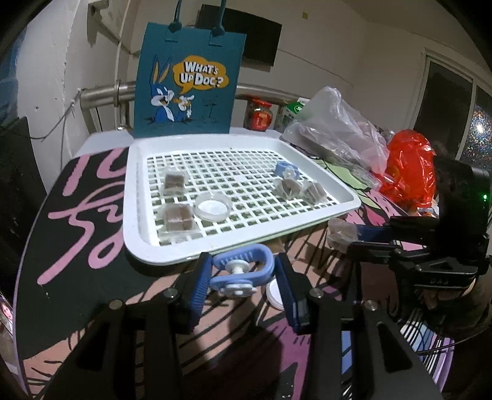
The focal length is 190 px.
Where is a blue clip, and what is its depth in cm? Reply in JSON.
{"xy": [241, 284], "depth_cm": 10.4}
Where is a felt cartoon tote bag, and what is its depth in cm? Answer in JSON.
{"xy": [188, 68], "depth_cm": 35.3}
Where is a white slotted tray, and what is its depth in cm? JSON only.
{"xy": [236, 166], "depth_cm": 31.3}
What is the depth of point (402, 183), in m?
0.36
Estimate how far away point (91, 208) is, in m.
0.18
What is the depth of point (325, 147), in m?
0.46
